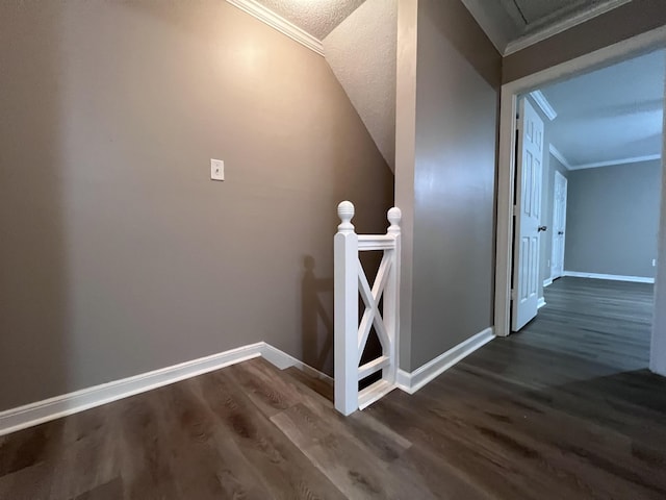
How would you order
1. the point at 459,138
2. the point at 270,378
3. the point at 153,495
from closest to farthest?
the point at 153,495 < the point at 270,378 < the point at 459,138

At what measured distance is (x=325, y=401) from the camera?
1.27m

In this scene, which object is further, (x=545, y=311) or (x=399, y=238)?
(x=545, y=311)

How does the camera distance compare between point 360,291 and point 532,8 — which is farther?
point 532,8

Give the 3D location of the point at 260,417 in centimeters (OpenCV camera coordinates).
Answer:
(-31, 71, 114)

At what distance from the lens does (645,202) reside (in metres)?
5.15

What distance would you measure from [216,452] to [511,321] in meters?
2.36

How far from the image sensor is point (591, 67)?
5.97ft

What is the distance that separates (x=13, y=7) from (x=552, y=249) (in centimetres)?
653

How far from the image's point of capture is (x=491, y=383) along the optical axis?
148 cm

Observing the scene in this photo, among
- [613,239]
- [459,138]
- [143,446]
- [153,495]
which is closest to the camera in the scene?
[153,495]

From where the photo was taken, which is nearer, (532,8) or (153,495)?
(153,495)

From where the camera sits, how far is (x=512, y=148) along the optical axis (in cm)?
215

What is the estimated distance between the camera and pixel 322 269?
7.01 ft

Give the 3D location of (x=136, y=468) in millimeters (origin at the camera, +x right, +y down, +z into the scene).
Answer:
(-651, 724, 886)

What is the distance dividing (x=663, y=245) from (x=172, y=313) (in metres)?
2.82

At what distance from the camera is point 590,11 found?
5.84 feet

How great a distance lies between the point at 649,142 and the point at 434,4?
560cm

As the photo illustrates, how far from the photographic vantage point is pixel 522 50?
2107 mm

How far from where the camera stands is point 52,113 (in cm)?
112

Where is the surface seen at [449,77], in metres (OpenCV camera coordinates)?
(0.71, -1.05, 1.63)

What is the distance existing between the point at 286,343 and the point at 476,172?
183 centimetres

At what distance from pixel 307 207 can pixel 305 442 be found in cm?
145
